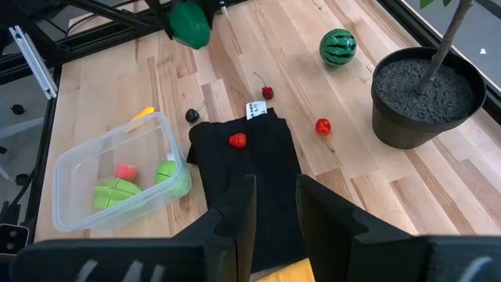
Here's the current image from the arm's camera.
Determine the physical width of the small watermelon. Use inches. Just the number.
2.4
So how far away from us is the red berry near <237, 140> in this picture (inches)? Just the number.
15.7
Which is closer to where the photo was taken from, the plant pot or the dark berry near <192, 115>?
plant pot
